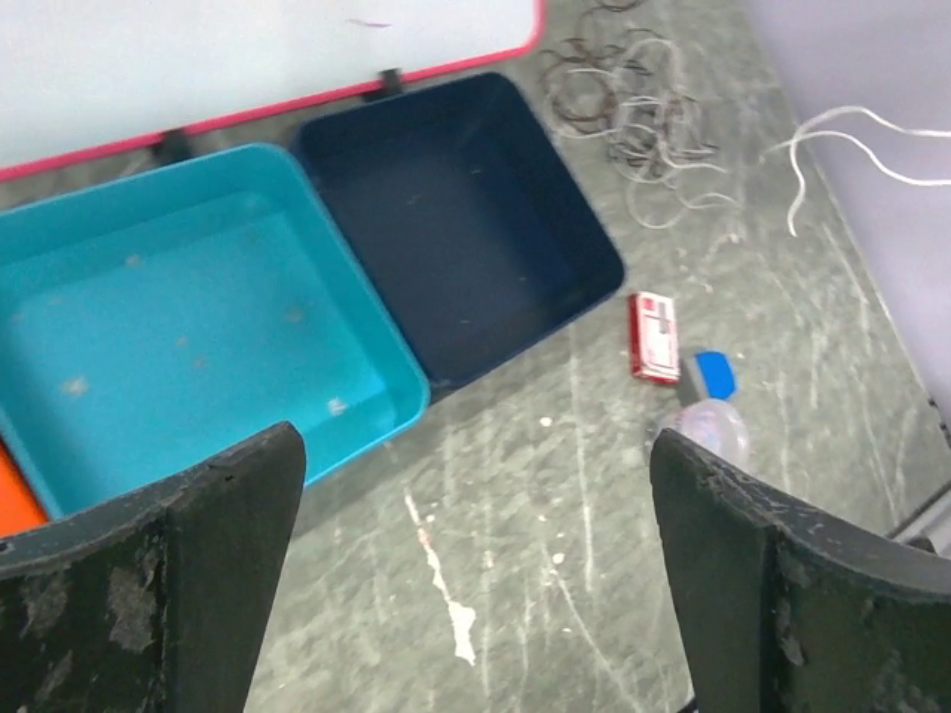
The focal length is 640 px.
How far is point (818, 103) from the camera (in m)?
0.772
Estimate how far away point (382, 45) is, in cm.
43.1
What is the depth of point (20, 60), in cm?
31.4
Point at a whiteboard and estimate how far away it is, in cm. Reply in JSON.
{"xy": [27, 85], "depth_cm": 31.9}
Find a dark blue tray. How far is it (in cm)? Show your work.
Location: (452, 193)
Endpoints: (395, 96), (535, 341)
Apparent size = √((535 − 395)² + (341 − 96)²) = 282 px
Actual size ≈ 19.5 cm
Depth = focal length × actual size ÷ apparent size = 640 × 19.5 ÷ 282 = 44.3 cm
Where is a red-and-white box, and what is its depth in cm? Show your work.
Location: (653, 315)
Endpoints: (653, 292), (655, 380)
Apparent size = √((655 − 653)² + (380 − 292)²) = 88 px
Actual size ≈ 7.5 cm
Depth = focal length × actual size ÷ apparent size = 640 × 7.5 ÷ 88 = 54.5 cm
